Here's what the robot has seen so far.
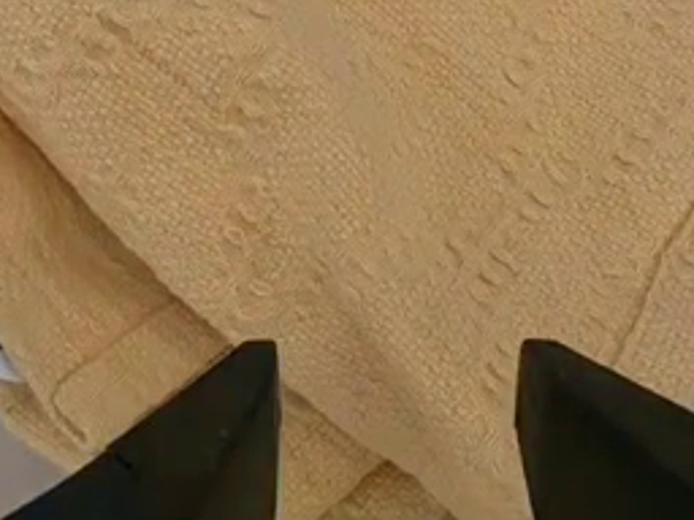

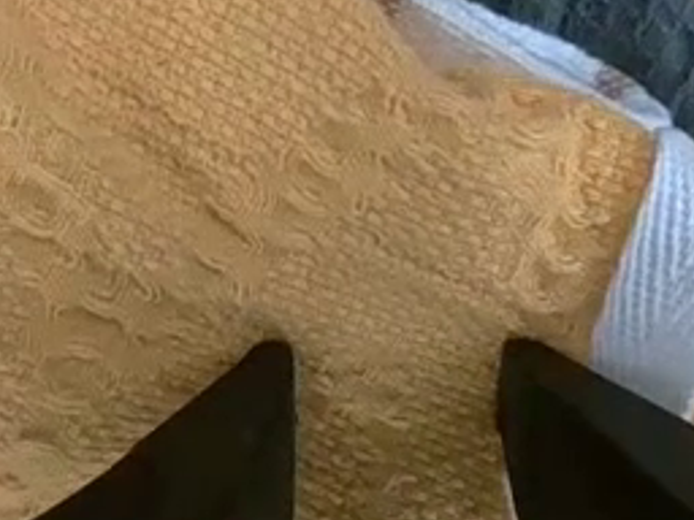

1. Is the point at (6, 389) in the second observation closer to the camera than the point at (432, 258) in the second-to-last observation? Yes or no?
yes
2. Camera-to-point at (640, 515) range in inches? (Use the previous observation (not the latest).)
2.9
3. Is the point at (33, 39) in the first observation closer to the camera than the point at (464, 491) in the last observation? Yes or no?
no
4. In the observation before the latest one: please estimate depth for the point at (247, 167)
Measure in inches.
6.6
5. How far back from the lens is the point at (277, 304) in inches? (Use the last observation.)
4.4
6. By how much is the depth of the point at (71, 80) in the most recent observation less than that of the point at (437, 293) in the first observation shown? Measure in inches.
2.2
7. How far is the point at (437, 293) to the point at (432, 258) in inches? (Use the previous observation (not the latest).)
0.3
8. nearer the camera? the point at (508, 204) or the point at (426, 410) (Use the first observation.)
point at (426, 410)
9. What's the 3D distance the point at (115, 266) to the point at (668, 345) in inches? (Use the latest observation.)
2.8
